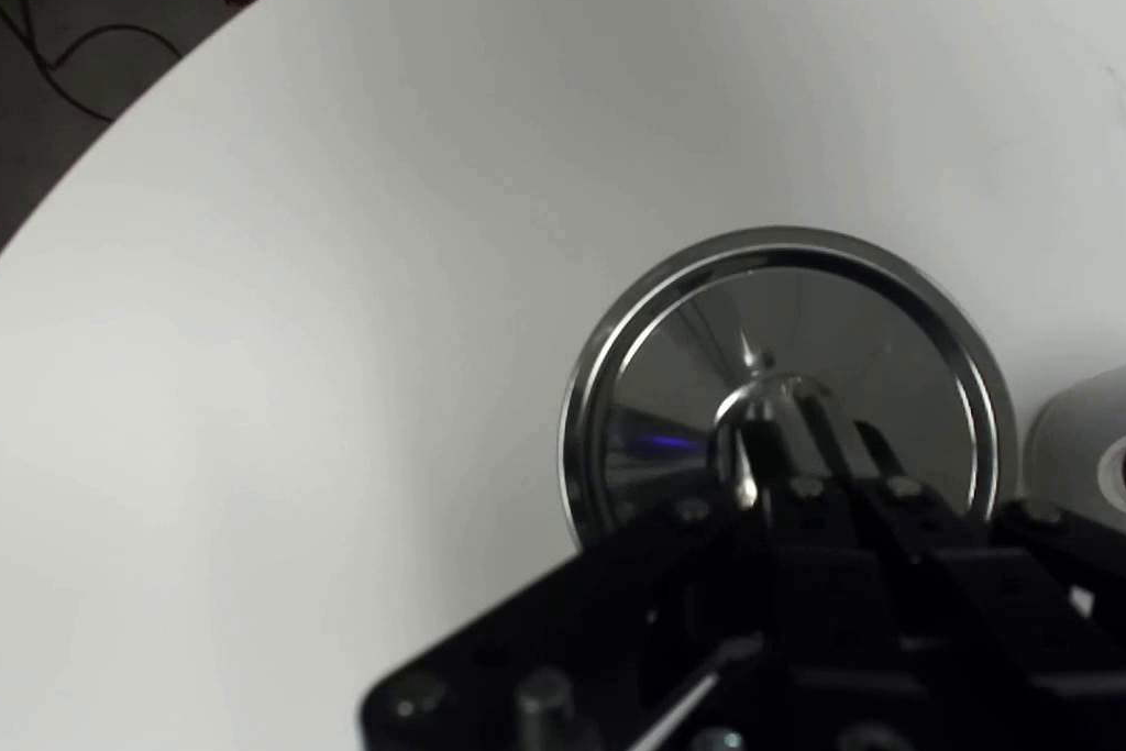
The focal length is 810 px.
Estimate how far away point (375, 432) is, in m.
0.318
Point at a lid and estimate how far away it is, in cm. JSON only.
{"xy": [777, 299], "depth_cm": 19.7}
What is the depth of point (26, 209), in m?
1.123
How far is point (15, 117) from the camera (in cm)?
114.2
